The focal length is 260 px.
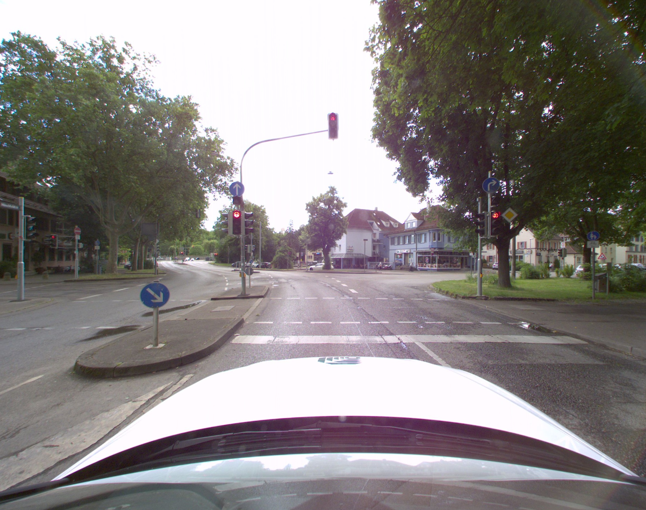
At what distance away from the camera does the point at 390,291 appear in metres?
12.8

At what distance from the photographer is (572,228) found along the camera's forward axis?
22.6 metres

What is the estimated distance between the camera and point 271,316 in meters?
7.05

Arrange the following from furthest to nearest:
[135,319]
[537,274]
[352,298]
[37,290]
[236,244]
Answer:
[236,244]
[537,274]
[37,290]
[352,298]
[135,319]

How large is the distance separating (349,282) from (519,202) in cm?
1064

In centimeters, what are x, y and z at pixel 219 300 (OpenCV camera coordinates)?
(-392, 173, 1011)

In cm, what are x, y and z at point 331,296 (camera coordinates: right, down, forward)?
(39, 169, 1058)

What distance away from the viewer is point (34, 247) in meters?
27.6

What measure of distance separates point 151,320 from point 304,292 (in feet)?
20.0

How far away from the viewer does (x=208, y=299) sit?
10.7 meters

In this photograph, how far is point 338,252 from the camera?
59.9 metres

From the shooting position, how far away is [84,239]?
28.5 metres

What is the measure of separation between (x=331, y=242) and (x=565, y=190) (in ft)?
95.2

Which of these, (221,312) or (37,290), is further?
(37,290)

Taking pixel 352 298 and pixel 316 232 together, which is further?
pixel 316 232

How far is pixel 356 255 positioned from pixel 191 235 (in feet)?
106

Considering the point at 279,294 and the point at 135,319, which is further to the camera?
the point at 279,294

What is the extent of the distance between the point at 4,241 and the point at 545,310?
38.0m

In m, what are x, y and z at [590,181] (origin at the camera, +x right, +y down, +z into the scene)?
(9.07, -2.48, 8.41)

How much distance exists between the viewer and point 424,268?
44.5 meters

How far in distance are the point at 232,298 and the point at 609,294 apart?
54.1 ft

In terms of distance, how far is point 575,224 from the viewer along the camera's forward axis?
72.9ft

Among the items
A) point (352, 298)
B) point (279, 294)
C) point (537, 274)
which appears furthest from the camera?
point (537, 274)
